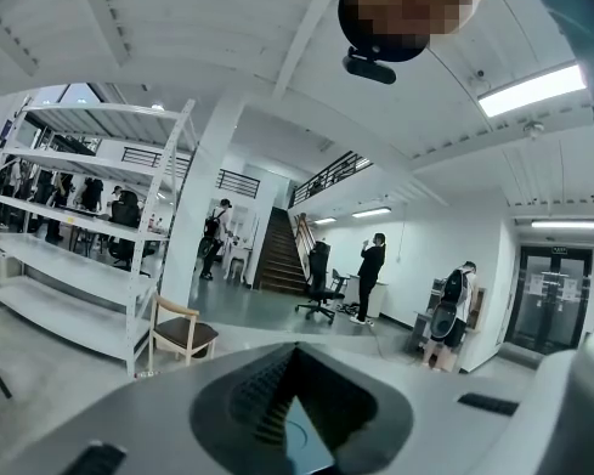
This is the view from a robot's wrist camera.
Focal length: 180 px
### From where this photo was taken, how far away is the point at (258, 332)?
5.4 ft

### whether the point at (156, 344) is farther from the viewer than the point at (357, 107)
Nope

### How much is the distance from the wooden chair seen at (180, 332) to the staircase seen at (281, 256)?
9.4 ft

### For this image, is the wooden chair seen at (180, 332) less than 5 ft away from the camera?
Yep

### What's the as-the-crow-flies distance from the point at (321, 329) to the point at (357, 107)?
8.3 ft

### Distance of the point at (243, 331) from the lens?
5.2 ft

